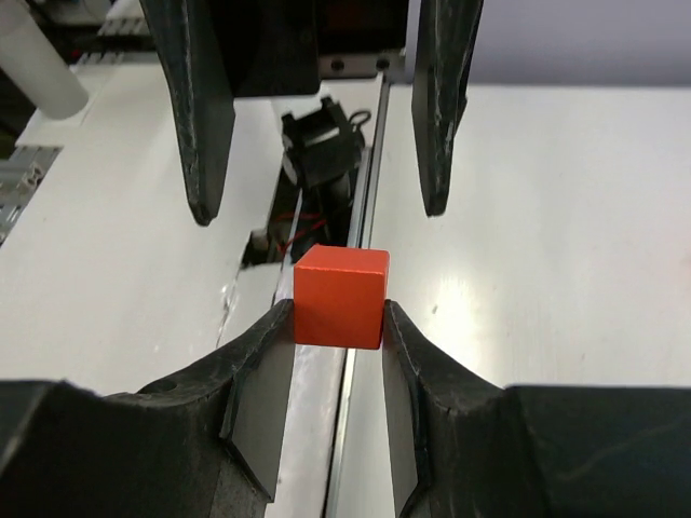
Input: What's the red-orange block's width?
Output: 3 cm.
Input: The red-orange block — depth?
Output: 14 cm.
